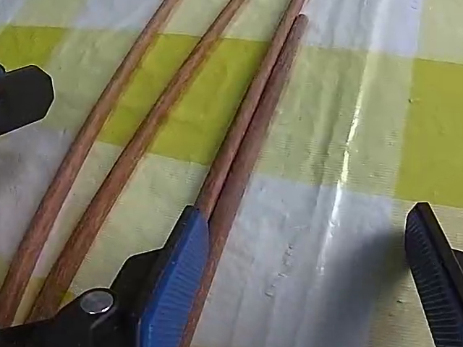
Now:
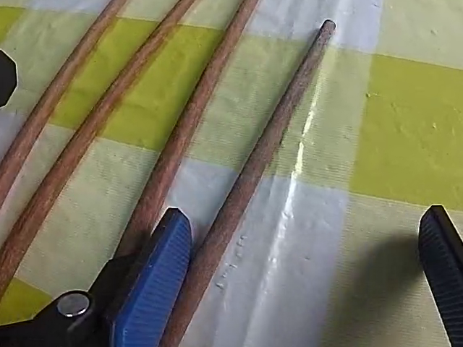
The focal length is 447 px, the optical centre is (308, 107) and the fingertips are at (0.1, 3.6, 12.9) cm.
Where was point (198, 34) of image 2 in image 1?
[240, 46]
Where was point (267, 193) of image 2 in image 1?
[314, 202]
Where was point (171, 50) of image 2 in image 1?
[214, 64]
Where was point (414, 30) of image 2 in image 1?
[453, 30]
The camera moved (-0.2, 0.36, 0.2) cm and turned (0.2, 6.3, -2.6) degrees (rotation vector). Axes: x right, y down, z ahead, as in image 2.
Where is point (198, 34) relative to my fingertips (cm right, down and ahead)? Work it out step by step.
Same point in image 1: (240, 46)
Lens distortion: small
Without the rotation = (240, 46) rotated by (-0.2, -6.3, 2.6) degrees = (192, 42)
Disparity in y = 42 − 34 = 8 px, too small to triangulate
Depth by eye ≈ 17.4 cm
Right of the camera = (x − centre x) × depth ÷ focal length = (198 − 308) × 17.4 ÷ 447 = -4.3 cm
Down from the camera = (y − centre y) × depth ÷ focal length = (34 − 107) × 17.4 ÷ 447 = -2.8 cm
From the fingertips = (right, down, depth) − fingertips = (-4.3, -2.8, 17.4) − (0.1, 3.6, 12.9) = (-4.4, -6.4, 4.5) cm
Between the fingers? no
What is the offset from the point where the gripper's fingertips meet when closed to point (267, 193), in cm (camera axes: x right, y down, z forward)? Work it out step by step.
Same point in image 1: (314, 202)
Lens distortion: small
Without the rotation = (314, 202) rotated by (-0.2, -6.3, 2.6) degrees = (260, 203)
Disparity in y = 203 − 193 = 10 px
Pixels from centre = 203 − 107 = 96 px
Depth = (focal length × move down − pixels from centre × move ahead) ÷ disparity = (447 × 0.36 − 96 × 0.2) ÷ 10 = (160.92 − 19.2) ÷ 10 = 141.72 ÷ 10 = 14.2 cm
Right of the camera = (x − centre x) × depth ÷ focal length = (267 − 308) × 14.2 ÷ 447 = -1.3 cm
Down from the camera = (y − centre y) × depth ÷ focal length = (193 − 107) × 14.2 ÷ 447 = 2.7 cm
From the fingertips = (right, down, depth) − fingertips = (-1.3, 2.7, 14.2) − (0.1, 3.6, 12.9) = (-1.4, -0.9, 1.3) cm
Between the fingers? maybe
